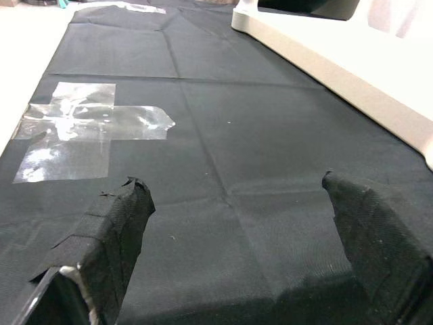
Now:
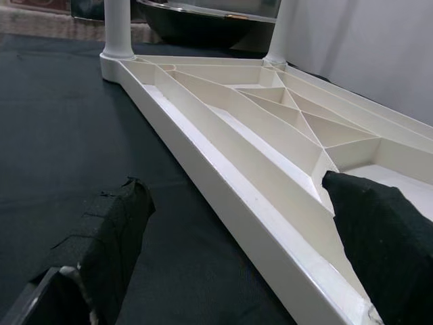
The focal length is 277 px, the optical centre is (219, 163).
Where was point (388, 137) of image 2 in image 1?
out of view
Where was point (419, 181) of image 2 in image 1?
out of view
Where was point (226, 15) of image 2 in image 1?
out of view
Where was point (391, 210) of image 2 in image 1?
on the gripper
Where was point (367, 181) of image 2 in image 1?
on the gripper
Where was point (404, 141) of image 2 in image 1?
out of view
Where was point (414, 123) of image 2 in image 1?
out of view
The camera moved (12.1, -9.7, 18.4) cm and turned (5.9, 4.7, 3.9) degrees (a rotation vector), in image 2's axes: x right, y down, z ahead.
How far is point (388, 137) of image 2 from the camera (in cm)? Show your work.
In image 1: out of view, so can't triangulate
Depth by eye ~ 34.8 cm
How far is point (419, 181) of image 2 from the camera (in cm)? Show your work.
In image 1: out of view, so can't triangulate
Depth by eye ~ 27.7 cm
